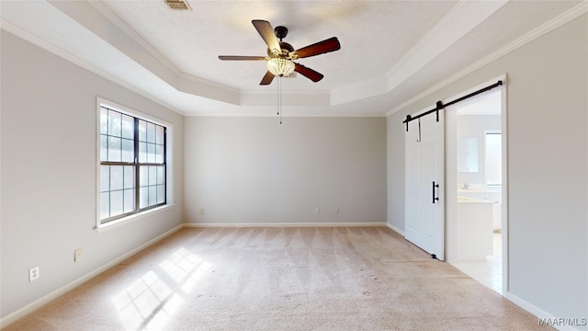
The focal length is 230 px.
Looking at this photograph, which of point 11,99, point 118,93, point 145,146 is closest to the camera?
point 11,99

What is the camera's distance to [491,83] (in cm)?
243

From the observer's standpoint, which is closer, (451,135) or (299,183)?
(451,135)

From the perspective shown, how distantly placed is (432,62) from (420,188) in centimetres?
202

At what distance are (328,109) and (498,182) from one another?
13.3ft

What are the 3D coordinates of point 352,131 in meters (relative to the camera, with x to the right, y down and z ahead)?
(1.29, -0.76, 5.05)

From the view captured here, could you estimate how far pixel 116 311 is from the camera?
83.3 inches

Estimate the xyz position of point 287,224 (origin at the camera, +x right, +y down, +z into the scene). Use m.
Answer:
(-0.15, 1.30, 5.00)

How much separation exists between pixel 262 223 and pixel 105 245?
2702 mm

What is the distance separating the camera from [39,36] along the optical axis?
2041 millimetres

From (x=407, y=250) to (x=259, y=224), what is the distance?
2890 millimetres

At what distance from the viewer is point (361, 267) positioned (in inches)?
119

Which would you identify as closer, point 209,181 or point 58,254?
point 58,254

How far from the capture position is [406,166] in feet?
13.6

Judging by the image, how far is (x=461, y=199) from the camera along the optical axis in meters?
3.54

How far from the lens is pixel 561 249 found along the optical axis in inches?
72.3

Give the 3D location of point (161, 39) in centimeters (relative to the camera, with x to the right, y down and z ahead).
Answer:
(-149, -141, 256)

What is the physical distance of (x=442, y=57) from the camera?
2475mm

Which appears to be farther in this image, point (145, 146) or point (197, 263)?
point (145, 146)

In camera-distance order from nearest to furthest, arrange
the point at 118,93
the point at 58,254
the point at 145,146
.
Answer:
1. the point at 58,254
2. the point at 118,93
3. the point at 145,146

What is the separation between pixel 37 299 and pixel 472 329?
12.7 feet

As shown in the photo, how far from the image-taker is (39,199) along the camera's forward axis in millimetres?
2143

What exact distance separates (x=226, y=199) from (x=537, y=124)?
4.81 meters
